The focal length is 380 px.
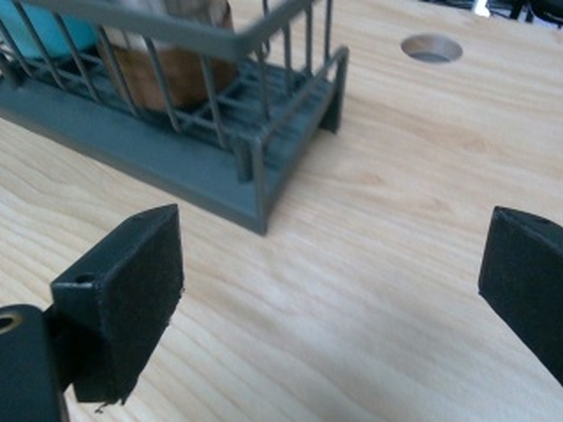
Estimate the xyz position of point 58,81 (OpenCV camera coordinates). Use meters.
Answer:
(-0.136, -0.079, 0.236)

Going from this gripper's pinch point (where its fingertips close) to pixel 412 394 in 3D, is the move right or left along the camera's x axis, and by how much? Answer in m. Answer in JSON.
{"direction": "right", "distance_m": 0.038}

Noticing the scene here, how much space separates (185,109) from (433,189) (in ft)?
0.465

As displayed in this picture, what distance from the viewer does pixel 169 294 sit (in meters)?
0.087

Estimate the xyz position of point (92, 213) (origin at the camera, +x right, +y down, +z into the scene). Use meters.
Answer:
(-0.104, 0.001, 0.212)

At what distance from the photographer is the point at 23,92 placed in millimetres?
261

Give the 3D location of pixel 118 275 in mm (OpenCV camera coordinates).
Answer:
(-28, 11, 66)

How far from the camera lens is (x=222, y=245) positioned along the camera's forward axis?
195mm

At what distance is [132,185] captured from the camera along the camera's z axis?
22.5 centimetres

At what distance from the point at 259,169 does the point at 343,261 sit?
0.205 ft

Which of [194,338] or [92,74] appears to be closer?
[194,338]

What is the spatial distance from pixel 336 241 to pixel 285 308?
44mm

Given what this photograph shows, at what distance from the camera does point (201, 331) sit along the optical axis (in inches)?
6.55

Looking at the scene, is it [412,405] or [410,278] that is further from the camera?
[410,278]

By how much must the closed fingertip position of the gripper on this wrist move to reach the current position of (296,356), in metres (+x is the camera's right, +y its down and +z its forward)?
(-0.006, 0.053, 0.045)

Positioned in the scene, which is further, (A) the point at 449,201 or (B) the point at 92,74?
(B) the point at 92,74

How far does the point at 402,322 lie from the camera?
0.164 meters

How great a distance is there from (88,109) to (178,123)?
0.086m

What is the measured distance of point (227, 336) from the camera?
0.538 feet

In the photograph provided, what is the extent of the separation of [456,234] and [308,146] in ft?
0.331

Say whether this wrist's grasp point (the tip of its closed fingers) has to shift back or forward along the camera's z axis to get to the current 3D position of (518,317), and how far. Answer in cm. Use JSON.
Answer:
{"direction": "back", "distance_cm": 3.2}

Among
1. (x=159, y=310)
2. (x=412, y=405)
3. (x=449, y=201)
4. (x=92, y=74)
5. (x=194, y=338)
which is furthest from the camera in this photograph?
(x=92, y=74)

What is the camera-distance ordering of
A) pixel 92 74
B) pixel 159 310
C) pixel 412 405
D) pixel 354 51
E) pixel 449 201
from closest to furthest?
pixel 159 310 → pixel 412 405 → pixel 449 201 → pixel 92 74 → pixel 354 51

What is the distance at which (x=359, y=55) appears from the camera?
1.017 feet

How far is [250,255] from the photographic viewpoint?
190mm

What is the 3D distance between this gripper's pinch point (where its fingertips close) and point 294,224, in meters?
0.089
